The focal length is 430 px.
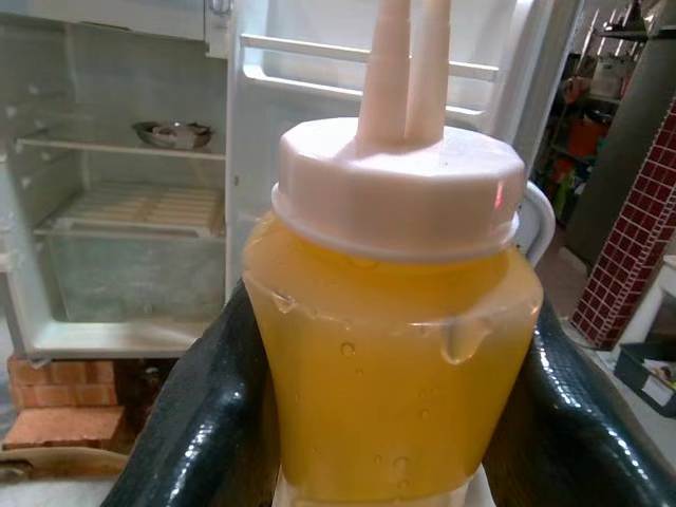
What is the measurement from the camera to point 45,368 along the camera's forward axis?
877 millimetres

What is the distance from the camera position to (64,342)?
34.16 inches

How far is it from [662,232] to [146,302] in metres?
1.46

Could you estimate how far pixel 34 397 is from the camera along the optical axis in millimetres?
903

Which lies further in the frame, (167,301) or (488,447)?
(167,301)

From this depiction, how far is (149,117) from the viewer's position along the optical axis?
990 mm

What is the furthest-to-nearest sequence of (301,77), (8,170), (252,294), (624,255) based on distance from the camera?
(624,255)
(8,170)
(301,77)
(252,294)

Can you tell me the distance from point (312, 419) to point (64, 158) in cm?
106.6

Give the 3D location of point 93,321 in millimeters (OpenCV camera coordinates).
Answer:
(-532, 155, 928)

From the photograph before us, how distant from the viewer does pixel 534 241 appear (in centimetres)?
70.2

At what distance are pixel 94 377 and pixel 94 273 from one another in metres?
0.23

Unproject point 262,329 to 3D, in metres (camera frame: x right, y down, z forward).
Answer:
(-0.011, 0.012, 0.063)

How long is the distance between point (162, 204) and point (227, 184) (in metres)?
0.40

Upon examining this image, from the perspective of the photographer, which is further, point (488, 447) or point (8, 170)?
point (8, 170)

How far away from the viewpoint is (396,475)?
0.07 m

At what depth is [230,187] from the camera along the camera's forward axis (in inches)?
24.49

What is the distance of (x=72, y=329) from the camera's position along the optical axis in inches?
35.49
